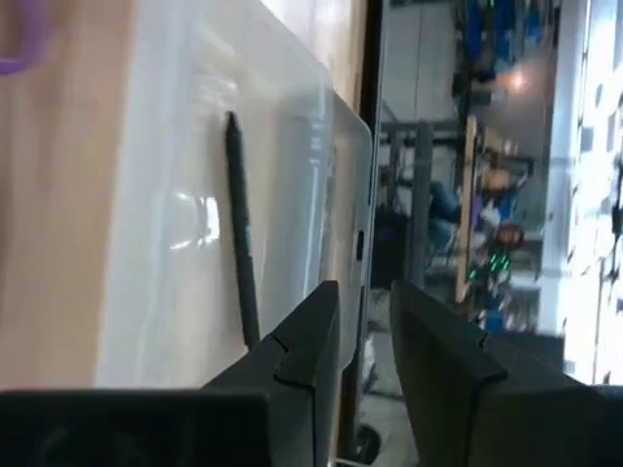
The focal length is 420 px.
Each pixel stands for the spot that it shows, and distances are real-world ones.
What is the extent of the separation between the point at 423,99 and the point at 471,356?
163.38 inches

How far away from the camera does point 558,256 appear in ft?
11.87

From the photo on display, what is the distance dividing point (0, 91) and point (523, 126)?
429.7 cm

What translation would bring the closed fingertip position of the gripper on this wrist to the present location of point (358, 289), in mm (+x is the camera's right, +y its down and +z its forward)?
(30, 37, 298)

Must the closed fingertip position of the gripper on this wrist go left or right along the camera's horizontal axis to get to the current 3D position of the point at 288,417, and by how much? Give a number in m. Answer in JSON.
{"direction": "left", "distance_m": 0.019}

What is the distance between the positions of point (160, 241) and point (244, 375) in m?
0.15

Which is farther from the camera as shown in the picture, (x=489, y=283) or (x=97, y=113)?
(x=489, y=283)

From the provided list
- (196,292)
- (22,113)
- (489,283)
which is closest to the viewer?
(22,113)

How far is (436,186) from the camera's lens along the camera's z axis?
3022 millimetres

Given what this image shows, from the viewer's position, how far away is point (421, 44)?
3.88 m

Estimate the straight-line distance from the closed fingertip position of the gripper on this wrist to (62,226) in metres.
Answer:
0.12

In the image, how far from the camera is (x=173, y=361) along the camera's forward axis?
20.9 centimetres

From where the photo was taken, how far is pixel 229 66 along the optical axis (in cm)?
23.3

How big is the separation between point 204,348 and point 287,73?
168mm

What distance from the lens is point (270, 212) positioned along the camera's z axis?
279mm

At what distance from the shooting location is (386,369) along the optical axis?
372.8cm

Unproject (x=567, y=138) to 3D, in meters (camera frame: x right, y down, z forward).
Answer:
(2.305, -0.858, 3.640)

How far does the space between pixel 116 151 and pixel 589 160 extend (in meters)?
4.28

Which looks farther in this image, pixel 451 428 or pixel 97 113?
pixel 97 113

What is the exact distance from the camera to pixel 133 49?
17.6cm

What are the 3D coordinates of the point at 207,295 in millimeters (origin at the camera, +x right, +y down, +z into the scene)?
(-56, 33, 230)

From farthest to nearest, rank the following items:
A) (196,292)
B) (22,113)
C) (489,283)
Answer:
(489,283) → (196,292) → (22,113)

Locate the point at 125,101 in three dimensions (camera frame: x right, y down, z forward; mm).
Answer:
(-76, -54, 176)

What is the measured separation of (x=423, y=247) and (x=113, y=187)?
2776 millimetres

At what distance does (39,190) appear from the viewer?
14.8cm

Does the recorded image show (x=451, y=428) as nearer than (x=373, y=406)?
Yes

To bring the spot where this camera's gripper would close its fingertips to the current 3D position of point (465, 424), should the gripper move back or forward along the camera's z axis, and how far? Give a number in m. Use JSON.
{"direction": "back", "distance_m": 0.048}
